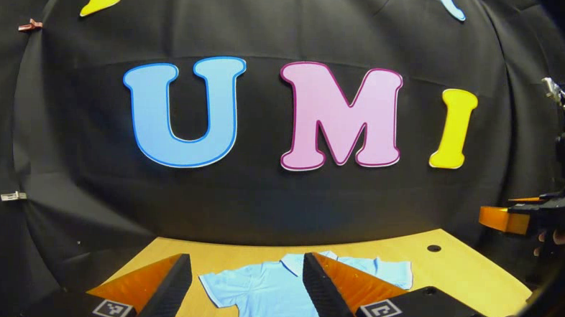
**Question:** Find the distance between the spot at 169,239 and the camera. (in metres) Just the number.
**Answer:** 0.688

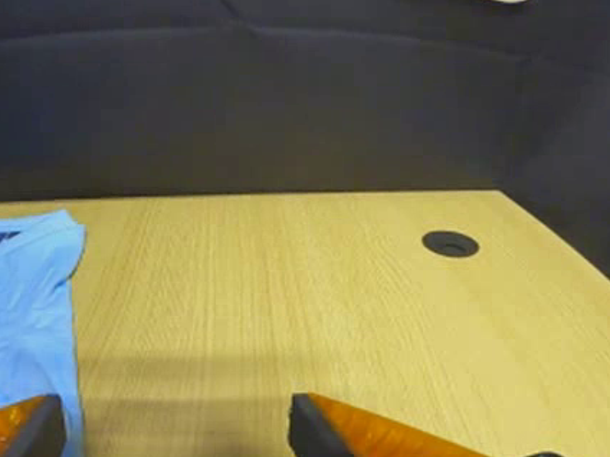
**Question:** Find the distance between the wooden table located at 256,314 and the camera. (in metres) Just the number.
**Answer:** 0.305

